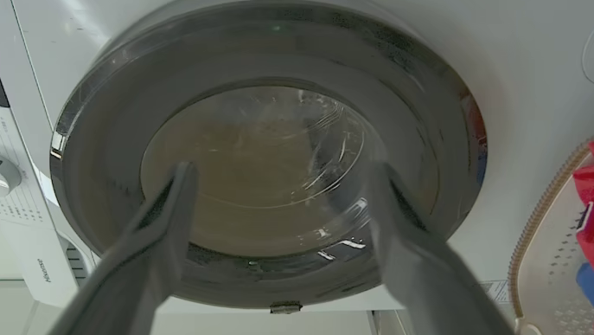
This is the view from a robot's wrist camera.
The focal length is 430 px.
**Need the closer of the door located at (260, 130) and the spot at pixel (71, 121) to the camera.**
spot at pixel (71, 121)

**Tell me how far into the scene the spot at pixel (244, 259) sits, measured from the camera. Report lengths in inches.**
25.1

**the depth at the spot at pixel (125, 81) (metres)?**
0.375

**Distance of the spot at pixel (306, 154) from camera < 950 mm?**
Yes.

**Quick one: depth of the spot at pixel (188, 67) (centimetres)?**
37.5

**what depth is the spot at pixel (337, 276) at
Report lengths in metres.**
0.637

